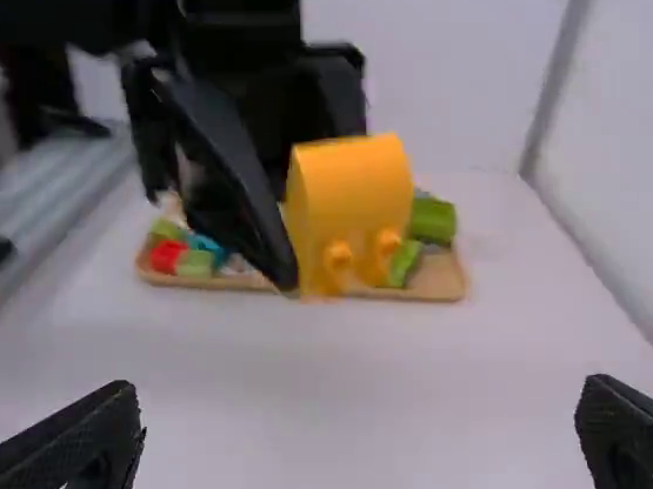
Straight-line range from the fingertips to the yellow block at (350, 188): 5.9 cm.
